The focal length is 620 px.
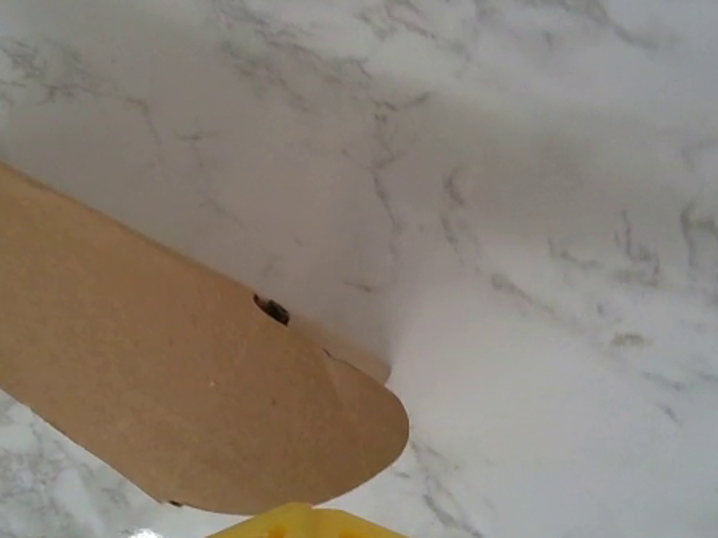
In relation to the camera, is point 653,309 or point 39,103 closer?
point 653,309

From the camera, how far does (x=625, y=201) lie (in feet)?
0.926

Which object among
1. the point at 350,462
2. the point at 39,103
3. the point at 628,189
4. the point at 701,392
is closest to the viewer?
the point at 350,462

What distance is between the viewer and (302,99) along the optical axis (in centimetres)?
32.6

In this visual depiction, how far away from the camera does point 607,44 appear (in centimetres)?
29.8

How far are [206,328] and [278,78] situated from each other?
22.8 centimetres

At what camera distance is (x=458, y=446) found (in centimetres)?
27.5

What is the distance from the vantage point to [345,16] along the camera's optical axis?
331mm

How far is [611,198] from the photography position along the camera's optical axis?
28.4cm

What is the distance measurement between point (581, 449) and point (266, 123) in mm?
220

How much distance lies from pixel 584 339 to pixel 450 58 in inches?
5.90

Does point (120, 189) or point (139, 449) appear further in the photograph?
point (120, 189)

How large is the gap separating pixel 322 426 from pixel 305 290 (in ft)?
0.586

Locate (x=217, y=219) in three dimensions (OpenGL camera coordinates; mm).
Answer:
(-75, 26, -323)

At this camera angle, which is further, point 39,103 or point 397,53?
point 39,103

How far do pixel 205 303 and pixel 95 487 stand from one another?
227 millimetres

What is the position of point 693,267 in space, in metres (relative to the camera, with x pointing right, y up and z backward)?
(0.141, 0.000, -0.271)

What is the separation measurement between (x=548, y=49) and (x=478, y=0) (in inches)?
1.73

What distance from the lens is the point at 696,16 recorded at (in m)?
0.292

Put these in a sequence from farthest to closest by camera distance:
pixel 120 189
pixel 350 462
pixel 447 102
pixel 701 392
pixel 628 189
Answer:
pixel 120 189 > pixel 447 102 > pixel 628 189 > pixel 701 392 > pixel 350 462

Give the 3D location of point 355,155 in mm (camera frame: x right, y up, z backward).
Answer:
(-3, 57, -314)

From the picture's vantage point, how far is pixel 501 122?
301mm

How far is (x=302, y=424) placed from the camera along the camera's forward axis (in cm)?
12.9
